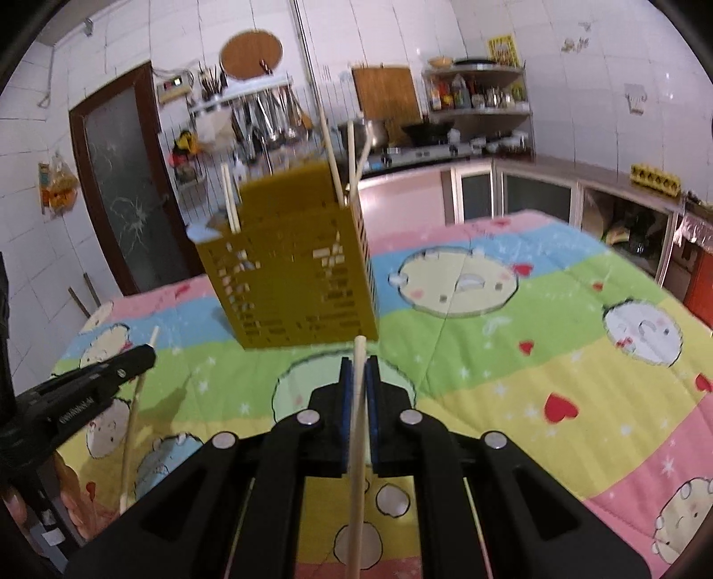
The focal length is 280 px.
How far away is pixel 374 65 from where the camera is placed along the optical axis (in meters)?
1.336

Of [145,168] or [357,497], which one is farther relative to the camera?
[145,168]

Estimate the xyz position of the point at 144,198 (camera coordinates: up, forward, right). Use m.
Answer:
(0.559, 1.194, -1.264)

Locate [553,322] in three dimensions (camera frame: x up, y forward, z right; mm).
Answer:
(-27, 205, 180)

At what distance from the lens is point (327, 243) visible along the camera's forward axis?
0.216 m

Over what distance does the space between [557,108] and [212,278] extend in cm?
205.3

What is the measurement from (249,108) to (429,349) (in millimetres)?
1546

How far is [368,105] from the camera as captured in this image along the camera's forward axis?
1.437 meters

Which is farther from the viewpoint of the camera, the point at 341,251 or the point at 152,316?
the point at 152,316

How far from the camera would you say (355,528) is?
0.261 feet

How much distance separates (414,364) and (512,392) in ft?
0.278

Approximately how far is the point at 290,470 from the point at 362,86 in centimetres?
187.6

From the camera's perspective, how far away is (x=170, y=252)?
4.592ft

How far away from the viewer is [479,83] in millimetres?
1376

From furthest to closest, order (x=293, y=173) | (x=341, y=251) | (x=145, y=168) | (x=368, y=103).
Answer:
(x=368, y=103), (x=145, y=168), (x=293, y=173), (x=341, y=251)

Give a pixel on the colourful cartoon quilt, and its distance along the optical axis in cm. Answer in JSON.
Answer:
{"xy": [535, 356], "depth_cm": 18.3}

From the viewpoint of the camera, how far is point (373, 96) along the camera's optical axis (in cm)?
141.9

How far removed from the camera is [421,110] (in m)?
1.570
